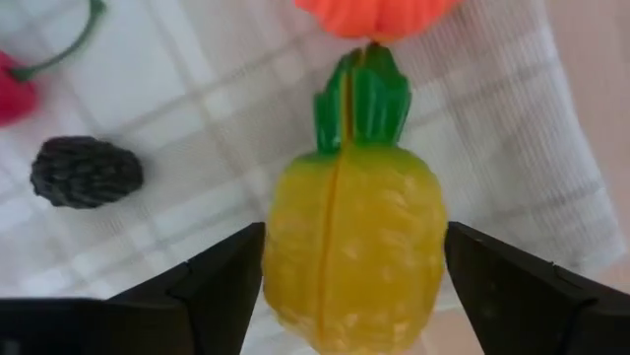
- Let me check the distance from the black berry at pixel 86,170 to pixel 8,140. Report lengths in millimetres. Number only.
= 40
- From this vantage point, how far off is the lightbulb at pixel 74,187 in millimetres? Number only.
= No lightbulb visible.
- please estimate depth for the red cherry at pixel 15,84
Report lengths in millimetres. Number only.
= 93
